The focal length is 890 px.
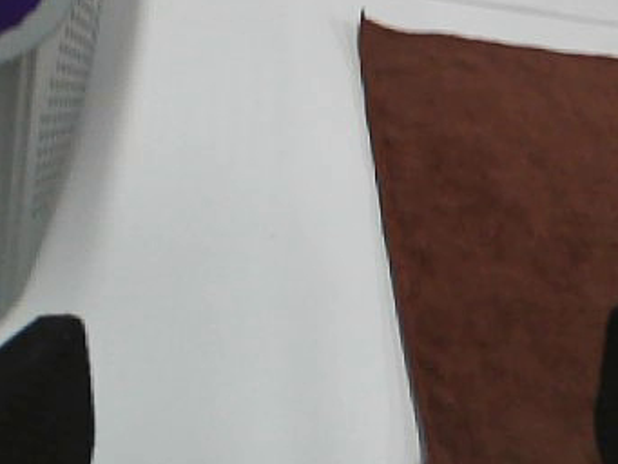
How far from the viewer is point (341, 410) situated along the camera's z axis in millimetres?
440

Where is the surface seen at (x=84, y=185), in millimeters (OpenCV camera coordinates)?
(-121, -25, 486)

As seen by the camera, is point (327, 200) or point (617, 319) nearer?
point (617, 319)

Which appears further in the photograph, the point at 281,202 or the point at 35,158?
the point at 281,202

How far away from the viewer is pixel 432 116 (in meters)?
0.582

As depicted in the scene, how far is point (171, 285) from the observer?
46.1 cm

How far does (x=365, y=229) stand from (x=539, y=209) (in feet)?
0.384

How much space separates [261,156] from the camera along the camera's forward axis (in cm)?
52.8

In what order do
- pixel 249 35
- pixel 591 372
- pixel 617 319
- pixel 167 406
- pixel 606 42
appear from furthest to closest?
pixel 606 42 → pixel 249 35 → pixel 591 372 → pixel 167 406 → pixel 617 319

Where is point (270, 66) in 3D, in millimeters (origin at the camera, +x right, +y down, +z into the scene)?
(-25, -108, 579)

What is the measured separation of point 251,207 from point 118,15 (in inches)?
6.73

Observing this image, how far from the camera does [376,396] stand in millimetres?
450

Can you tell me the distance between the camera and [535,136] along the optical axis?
593 mm

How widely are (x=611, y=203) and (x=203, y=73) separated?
27.3 cm

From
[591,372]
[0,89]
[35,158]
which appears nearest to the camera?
[0,89]

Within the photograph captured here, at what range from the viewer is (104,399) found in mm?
417

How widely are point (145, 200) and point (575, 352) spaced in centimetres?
24.7

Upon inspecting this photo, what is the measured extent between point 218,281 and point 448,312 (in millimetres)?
125

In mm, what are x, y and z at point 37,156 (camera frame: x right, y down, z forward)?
(-110, -31, 365)

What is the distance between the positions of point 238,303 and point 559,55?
340 millimetres

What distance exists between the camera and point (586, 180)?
57.8cm

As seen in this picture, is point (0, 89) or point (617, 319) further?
point (0, 89)

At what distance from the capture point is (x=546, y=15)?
0.687m
